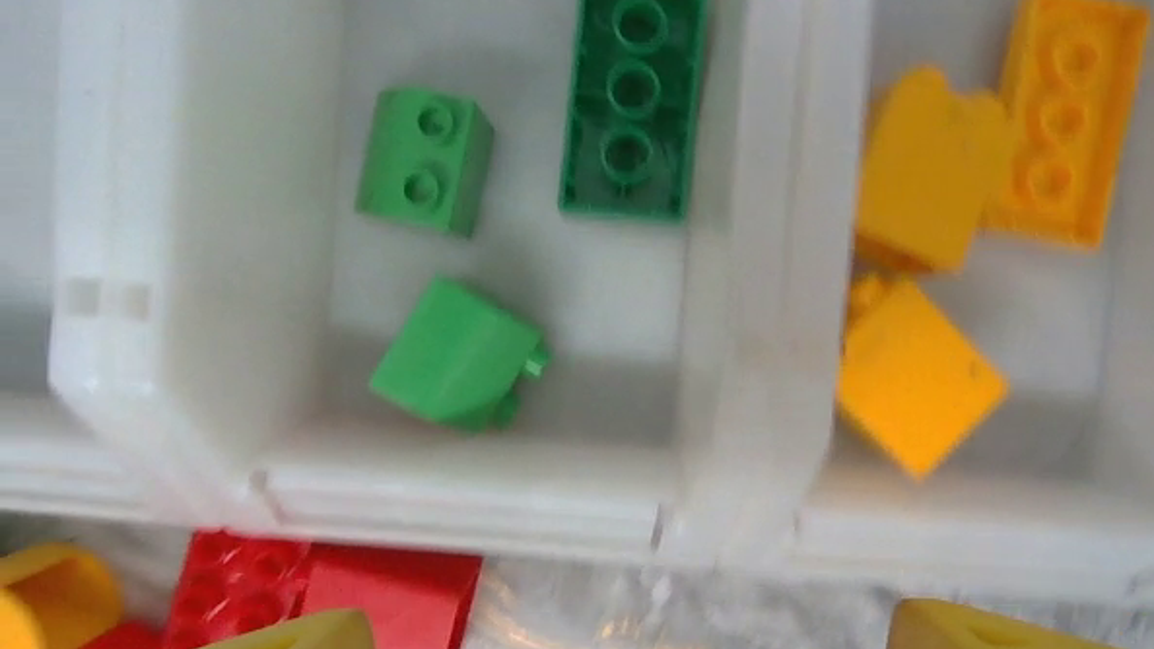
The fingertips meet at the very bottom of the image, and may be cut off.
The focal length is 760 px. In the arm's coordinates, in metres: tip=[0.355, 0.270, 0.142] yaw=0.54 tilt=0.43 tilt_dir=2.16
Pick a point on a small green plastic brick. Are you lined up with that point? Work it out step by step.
Small green plastic brick: at (430, 150)
Spot straight below the gripper: (638, 509)
Gap right in the picture ≈ -0.048 m
Gap up in the picture ≈ 0.085 m
Picture right, in the arm's axes = (cos(yaw), sin(yaw)) = (cos(0.54), sin(0.54)) = (0.858, 0.514)
Picture up, in the arm's axes = (-sin(yaw), cos(yaw)) = (-0.514, 0.858)
Move = gap right × picture right + gap up × picture up = -0.048 × (0.858, 0.514) + 0.085 × (-0.514, 0.858) = (-0.085, 0.048) m
New position = tip + move = (0.355, 0.270) + (-0.085, 0.048) = (0.270, 0.318) m
Distance to move = √((-0.085)² + 0.048²) = 0.098 m
Lined up (within 0.02 m)? 0.098 ≥ 0.02, so no
